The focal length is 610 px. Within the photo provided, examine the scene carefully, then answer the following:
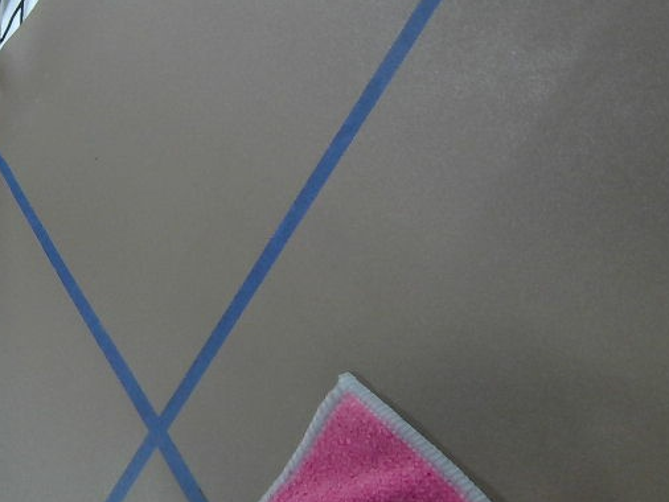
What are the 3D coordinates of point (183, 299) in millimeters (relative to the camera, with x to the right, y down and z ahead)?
(-82, 26, 327)

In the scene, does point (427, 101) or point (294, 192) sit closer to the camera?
point (427, 101)

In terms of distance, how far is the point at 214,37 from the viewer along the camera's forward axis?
1.184ft

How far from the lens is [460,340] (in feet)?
0.749

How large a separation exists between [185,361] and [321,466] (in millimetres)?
104

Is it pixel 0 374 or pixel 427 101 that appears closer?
pixel 427 101

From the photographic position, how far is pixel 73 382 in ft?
1.223

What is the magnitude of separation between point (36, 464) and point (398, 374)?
26.8 cm

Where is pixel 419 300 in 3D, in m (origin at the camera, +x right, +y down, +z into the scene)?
(0.033, 0.020, 0.242)

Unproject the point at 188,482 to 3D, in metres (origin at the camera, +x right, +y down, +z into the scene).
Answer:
(-0.071, 0.113, 0.294)

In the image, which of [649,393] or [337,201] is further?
[337,201]

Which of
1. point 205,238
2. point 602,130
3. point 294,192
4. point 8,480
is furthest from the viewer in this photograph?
point 8,480

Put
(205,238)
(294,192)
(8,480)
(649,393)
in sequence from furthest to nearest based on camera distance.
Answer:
(8,480), (205,238), (294,192), (649,393)

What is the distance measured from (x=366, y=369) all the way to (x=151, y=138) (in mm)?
218

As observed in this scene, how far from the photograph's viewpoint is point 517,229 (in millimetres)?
225

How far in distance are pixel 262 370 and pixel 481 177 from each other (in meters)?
0.130

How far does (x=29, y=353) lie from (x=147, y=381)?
13.5 centimetres

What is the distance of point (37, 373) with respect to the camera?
399mm

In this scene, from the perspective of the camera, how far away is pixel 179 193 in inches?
13.77

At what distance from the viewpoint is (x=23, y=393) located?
406 millimetres

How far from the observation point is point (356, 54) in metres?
0.290

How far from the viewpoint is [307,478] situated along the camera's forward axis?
24.9 centimetres

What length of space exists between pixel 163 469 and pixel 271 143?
0.576ft
